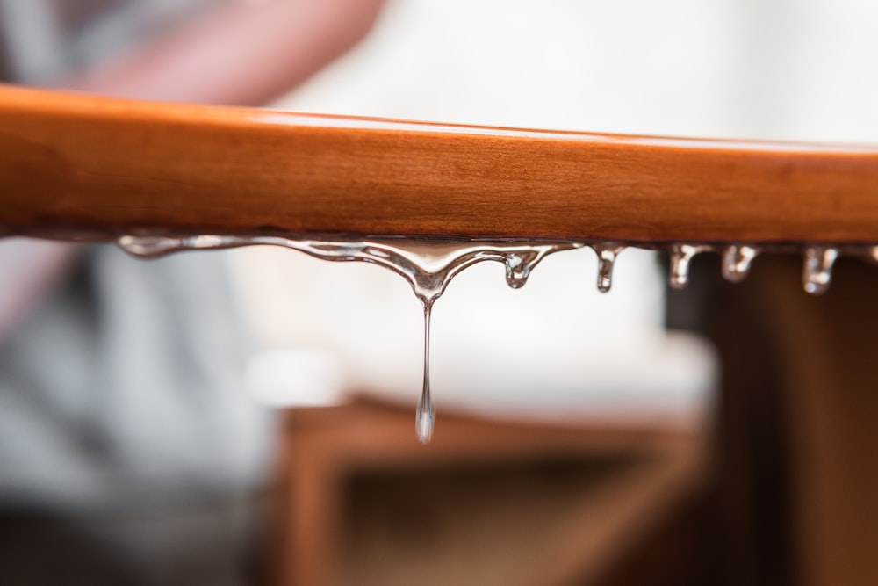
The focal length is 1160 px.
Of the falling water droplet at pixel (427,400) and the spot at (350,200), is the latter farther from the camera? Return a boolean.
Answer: False
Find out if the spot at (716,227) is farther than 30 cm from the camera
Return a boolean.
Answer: False
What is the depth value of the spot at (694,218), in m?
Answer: 0.227
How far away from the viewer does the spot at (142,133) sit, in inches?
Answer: 7.9
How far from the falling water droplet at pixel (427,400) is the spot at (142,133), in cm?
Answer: 9.0
